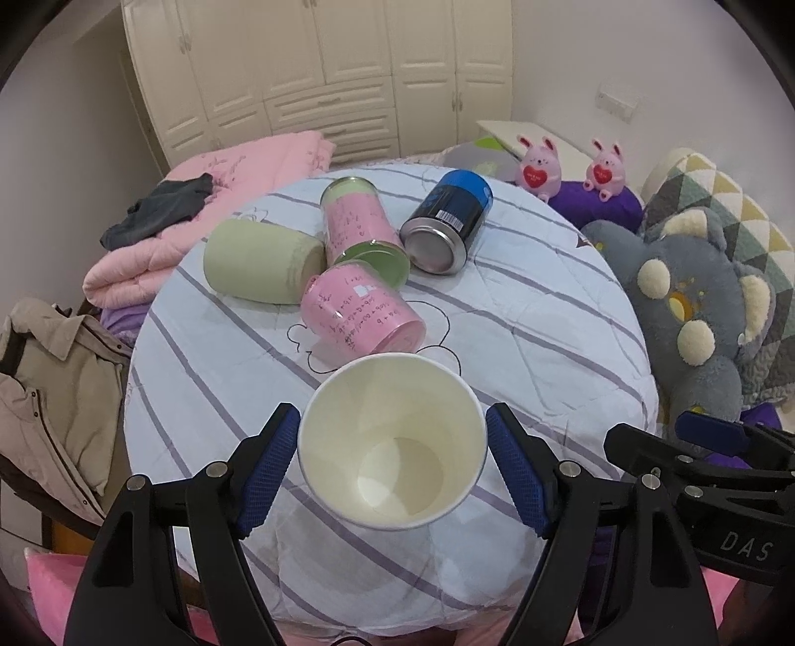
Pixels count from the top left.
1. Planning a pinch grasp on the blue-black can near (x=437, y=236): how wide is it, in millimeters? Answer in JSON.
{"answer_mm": 57}
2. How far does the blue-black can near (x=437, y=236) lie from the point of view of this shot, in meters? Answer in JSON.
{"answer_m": 0.244}
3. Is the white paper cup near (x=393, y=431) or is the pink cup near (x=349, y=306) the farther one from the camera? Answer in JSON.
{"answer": "pink cup"}
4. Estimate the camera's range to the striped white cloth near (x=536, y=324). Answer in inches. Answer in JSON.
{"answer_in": 9.3}
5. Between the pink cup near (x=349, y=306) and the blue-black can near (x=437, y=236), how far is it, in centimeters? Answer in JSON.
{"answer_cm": 10.3}
